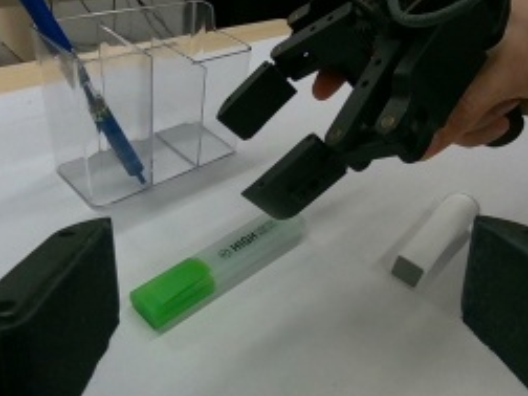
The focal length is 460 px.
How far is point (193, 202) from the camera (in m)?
0.31
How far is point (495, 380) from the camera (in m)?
0.24
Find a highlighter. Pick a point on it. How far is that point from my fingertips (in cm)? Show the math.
Where the fingertips would meet: pixel (294, 239), depth ≈ 11.4 cm
Highlighter: pixel (185, 288), depth ≈ 23.9 cm
Forward = object depth - fingertip depth = 23.9 - 11.4 = 12.5 cm
Right of the fingertips ≈ -4.6 cm
Down from the fingertips ≈ 3.4 cm
Straight-line distance = √(forward² + right² + down²) = √(12.5² + (-4.6)² + 3.4²) = 13.7 cm
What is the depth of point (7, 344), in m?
0.06
